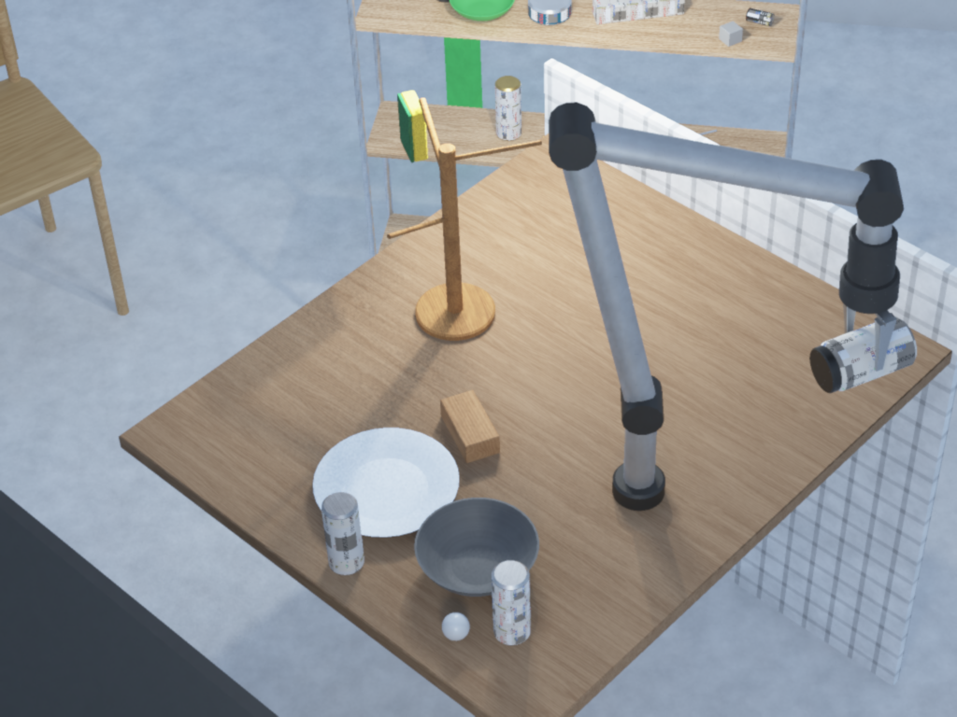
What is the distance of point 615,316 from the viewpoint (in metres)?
2.742

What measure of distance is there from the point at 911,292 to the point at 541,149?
77.2cm

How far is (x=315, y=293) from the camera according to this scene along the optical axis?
15.510 ft

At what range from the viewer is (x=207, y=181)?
5041 millimetres

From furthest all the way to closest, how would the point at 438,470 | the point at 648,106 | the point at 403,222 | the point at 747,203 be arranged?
1. the point at 648,106
2. the point at 403,222
3. the point at 747,203
4. the point at 438,470

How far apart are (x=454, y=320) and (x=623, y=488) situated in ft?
1.569

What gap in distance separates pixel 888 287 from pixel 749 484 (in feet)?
1.582

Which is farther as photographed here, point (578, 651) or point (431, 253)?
point (431, 253)

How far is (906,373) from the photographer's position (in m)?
3.198

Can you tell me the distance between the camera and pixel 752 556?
3.964 meters

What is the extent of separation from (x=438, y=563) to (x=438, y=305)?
0.557 meters

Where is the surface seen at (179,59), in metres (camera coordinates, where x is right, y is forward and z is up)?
(-0.819, 5.423, 0.822)

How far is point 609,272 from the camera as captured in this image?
2.684 meters

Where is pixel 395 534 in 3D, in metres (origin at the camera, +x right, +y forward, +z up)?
(-0.124, 2.958, -0.264)

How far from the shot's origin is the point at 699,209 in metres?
3.491

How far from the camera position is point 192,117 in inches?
206.12

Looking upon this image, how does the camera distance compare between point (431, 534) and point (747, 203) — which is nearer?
point (431, 534)
